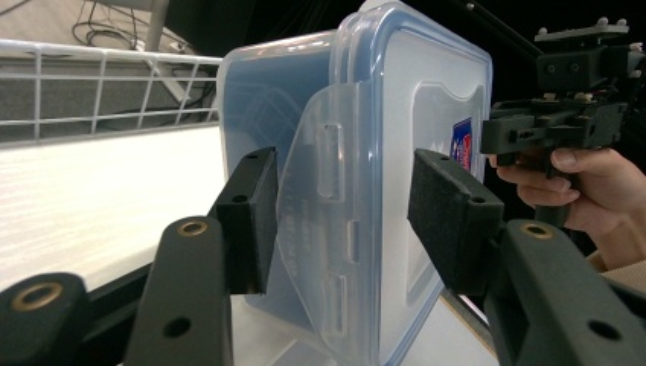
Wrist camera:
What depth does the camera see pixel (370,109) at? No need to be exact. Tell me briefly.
I'd estimate 104 millimetres.
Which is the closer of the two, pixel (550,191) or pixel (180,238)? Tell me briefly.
Pixel (180,238), by the look of it.
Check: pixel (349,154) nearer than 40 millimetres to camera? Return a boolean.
False
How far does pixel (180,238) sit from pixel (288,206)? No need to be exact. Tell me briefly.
Best guess: 72 millimetres.
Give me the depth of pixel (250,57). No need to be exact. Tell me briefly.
It's roughly 144 millimetres from the lens.
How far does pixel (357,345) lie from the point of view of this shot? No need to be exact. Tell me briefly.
About 132 millimetres.
